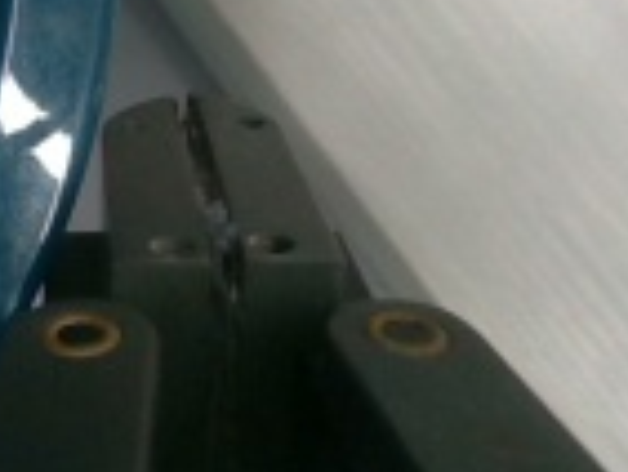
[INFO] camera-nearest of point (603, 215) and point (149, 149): Point (149, 149)
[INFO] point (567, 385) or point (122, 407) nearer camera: Point (122, 407)
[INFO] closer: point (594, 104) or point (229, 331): Point (229, 331)
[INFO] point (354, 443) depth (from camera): 71 millimeters
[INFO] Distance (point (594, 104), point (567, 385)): 48 millimeters
